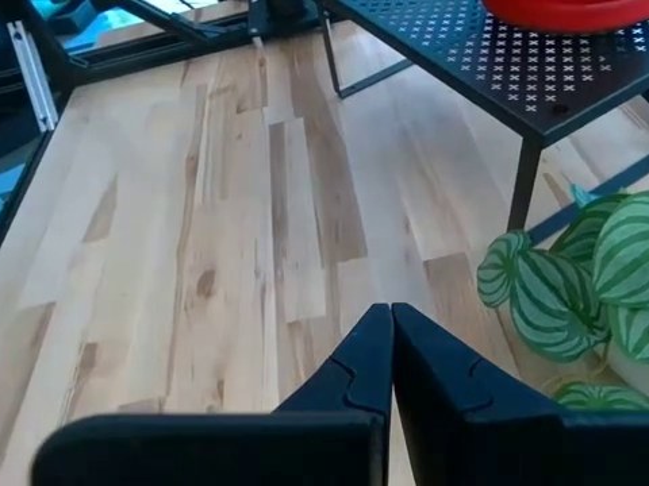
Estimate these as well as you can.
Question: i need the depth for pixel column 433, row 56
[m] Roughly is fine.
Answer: Depth: 0.32 meters.

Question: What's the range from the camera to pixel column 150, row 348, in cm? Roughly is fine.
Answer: Roughly 39 centimeters.

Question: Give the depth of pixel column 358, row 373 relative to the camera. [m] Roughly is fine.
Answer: About 0.07 meters from the camera.

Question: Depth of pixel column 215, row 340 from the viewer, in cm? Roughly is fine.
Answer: Maybe 38 centimeters.

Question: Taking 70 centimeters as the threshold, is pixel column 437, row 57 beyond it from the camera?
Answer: No.

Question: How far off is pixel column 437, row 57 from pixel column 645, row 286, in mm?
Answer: Roughly 213 millimeters.

